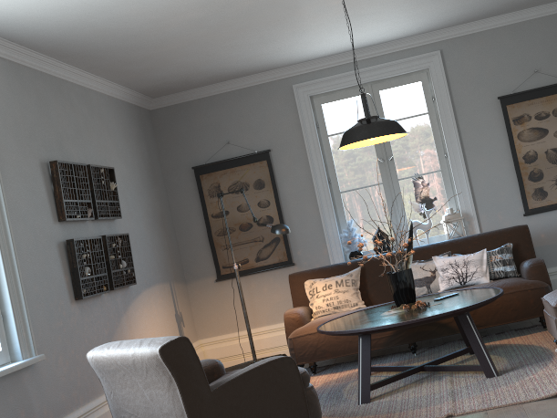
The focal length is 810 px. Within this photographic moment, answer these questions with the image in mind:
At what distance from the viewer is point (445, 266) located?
6625 millimetres

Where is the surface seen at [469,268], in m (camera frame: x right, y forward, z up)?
(1.57, 6.55, -0.49)

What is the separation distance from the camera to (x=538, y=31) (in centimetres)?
735

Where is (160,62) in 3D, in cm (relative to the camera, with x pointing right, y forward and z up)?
(-94, 661, 118)

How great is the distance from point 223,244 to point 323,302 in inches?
56.1

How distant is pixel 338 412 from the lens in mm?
5002

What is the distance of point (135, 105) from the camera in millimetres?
7646

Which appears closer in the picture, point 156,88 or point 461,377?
point 461,377

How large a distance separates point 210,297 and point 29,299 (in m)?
3.08

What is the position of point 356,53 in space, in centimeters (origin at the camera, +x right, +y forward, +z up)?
(74, 762, 147)

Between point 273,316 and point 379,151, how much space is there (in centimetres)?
189

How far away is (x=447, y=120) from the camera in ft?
24.6

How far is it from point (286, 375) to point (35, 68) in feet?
9.69

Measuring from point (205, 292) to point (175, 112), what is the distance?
1.78m

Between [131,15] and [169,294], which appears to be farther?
[169,294]

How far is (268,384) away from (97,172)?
9.05 ft

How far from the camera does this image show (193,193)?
796cm

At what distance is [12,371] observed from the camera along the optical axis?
450cm

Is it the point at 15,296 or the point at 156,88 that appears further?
the point at 156,88

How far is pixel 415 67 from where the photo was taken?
7553 mm

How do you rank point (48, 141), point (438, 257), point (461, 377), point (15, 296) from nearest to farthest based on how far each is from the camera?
point (15, 296)
point (461, 377)
point (48, 141)
point (438, 257)

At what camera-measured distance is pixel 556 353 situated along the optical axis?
524 centimetres

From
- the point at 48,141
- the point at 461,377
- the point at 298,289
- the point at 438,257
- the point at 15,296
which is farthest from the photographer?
the point at 298,289
